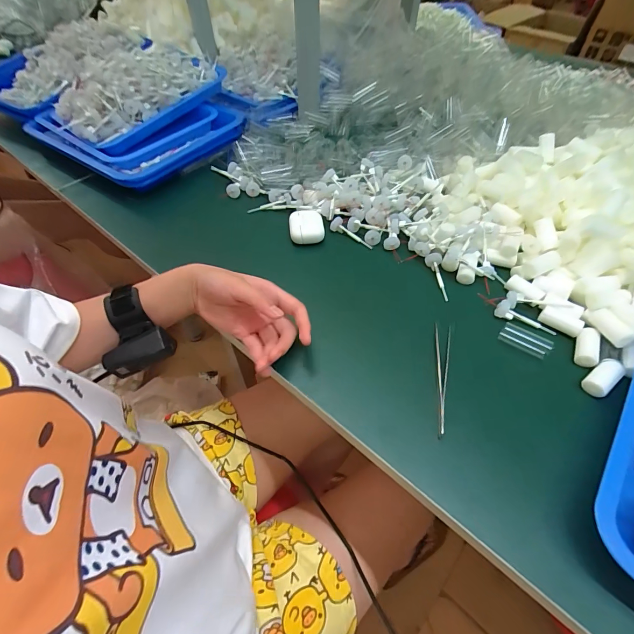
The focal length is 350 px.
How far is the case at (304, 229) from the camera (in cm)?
48.9
